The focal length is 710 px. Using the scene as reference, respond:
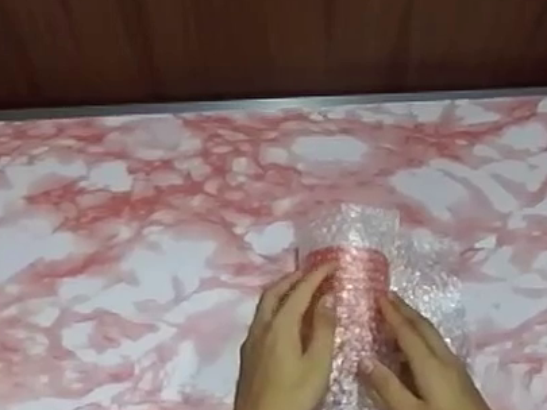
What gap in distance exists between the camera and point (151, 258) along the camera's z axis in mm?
727

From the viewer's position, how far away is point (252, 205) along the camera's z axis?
2.497ft

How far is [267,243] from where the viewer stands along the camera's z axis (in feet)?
2.408

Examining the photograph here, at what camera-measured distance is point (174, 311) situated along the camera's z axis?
69.5cm

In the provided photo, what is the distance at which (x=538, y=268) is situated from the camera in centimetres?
71.9

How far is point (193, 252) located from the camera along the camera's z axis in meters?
0.728

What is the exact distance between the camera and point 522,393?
650 millimetres

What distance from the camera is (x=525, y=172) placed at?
2.573 feet

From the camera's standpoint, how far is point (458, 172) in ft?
2.574
